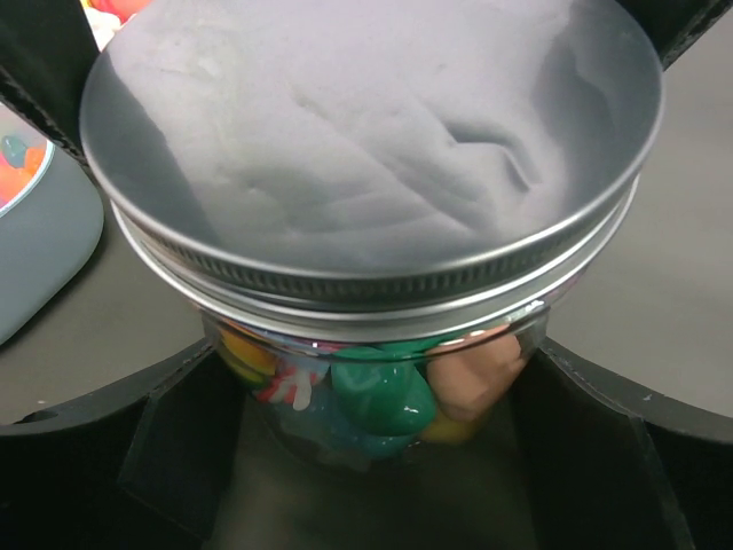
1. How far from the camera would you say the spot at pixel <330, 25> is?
8.0 centimetres
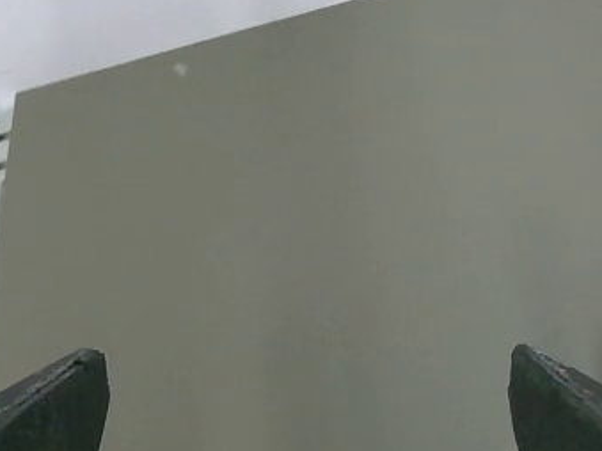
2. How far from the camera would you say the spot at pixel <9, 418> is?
10.2 centimetres
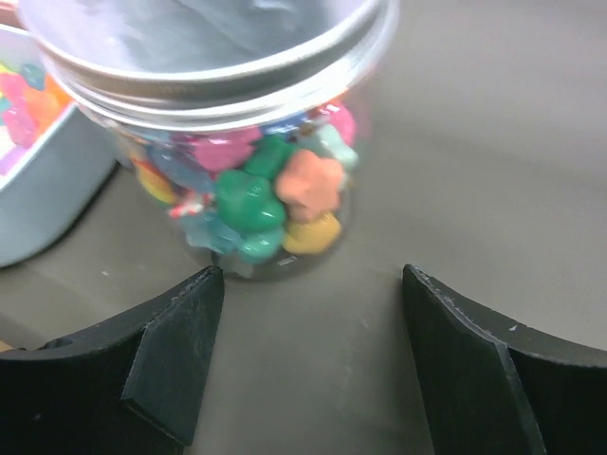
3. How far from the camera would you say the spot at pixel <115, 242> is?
15.3 centimetres
